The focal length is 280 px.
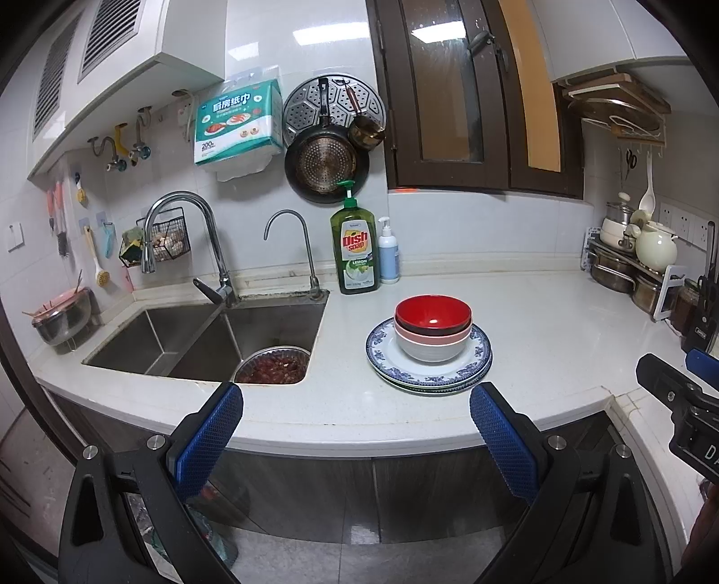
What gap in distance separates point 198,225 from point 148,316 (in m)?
0.408

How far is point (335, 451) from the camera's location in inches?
12.92

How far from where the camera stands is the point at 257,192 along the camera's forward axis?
70.9cm

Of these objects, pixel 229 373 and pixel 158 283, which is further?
pixel 158 283

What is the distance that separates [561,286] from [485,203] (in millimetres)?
337

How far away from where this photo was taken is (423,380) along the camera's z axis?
379 millimetres

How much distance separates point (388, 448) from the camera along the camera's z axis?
1.056ft

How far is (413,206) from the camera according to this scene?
0.720m

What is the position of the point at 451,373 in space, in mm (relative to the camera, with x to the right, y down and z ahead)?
(142, 102, 385)

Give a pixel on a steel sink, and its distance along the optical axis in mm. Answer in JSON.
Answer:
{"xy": [198, 333], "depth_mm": 635}

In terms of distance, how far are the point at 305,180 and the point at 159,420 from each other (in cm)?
63.2

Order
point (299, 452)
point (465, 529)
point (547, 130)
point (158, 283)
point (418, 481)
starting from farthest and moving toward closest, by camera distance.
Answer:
point (158, 283) > point (547, 130) > point (465, 529) > point (418, 481) > point (299, 452)

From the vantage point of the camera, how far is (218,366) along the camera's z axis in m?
0.684

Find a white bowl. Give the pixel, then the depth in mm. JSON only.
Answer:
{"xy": [432, 348], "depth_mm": 382}

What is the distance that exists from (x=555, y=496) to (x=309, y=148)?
0.744m

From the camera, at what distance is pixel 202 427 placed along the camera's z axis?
2.94 inches

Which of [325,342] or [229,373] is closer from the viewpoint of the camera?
[325,342]

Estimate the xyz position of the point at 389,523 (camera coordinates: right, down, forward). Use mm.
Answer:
(76, 496, 479)

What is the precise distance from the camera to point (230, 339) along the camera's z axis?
30.34 inches

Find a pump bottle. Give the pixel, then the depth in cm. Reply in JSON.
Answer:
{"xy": [388, 252], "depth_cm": 71.1}

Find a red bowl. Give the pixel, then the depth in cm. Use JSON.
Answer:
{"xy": [432, 315], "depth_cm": 45.2}
